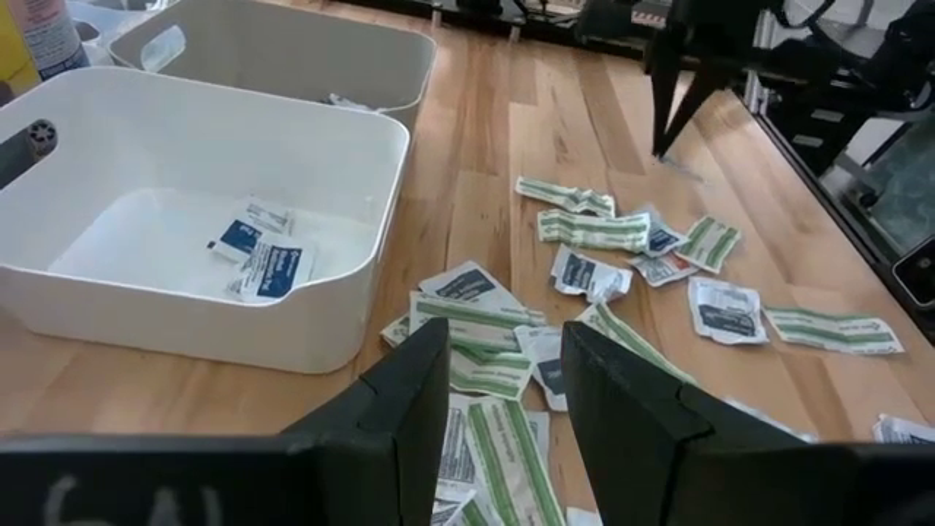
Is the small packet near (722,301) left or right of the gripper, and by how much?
right by 6.5 in
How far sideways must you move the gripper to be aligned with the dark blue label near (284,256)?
left by 4.8 in
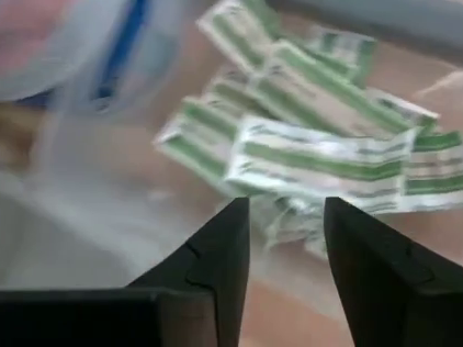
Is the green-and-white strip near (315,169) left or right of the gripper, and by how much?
right by 0.6 in
